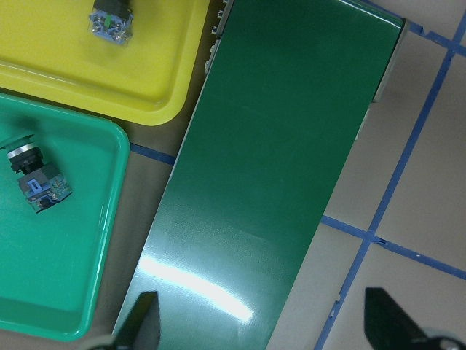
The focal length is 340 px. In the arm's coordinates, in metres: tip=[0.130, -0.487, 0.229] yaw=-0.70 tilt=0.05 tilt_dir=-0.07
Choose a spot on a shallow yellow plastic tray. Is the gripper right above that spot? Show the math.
Shallow yellow plastic tray: at (52, 60)
Spot straight below the gripper: (241, 221)
Error right in the picture ≈ -0.193 m
Error up in the picture ≈ 0.166 m
Picture right, in the arm's axes = (cos(yaw), sin(yaw)) = (cos(-0.70), sin(-0.70)) = (0.765, -0.644)
Picture up, in the arm's axes = (-sin(yaw), cos(yaw)) = (0.644, 0.765)
Move = error right × picture right + error up × picture up = -0.193 × (0.765, -0.644) + 0.166 × (0.644, 0.765) = (-0.041, 0.251) m
New position = tip + move = (0.130, -0.487) + (-0.041, 0.251) = (0.089, -0.236) m
Length of the move = √((-0.041)² + 0.251²) = 0.254 m
Lined up (within 0.02 m)? 0.254 ≥ 0.02, so no
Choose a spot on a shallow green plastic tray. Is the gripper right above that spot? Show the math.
Shallow green plastic tray: at (54, 248)
Spot straight below the gripper: (241, 221)
Error right in the picture ≈ -0.210 m
Error up in the picture ≈ -0.040 m
Picture right, in the arm's axes = (cos(yaw), sin(yaw)) = (cos(-0.70), sin(-0.70)) = (0.765, -0.644)
Picture up, in the arm's axes = (-sin(yaw), cos(yaw)) = (0.644, 0.765)
Move = error right × picture right + error up × picture up = -0.210 × (0.765, -0.644) + (-0.040) × (0.644, 0.765) = (-0.186, 0.105) m
New position = tip + move = (0.130, -0.487) + (-0.186, 0.105) = (-0.056, -0.382) m
Length of the move = √((-0.186)² + 0.105²) = 0.214 m
Lined up (within 0.02 m)? 0.214 ≥ 0.02, so no
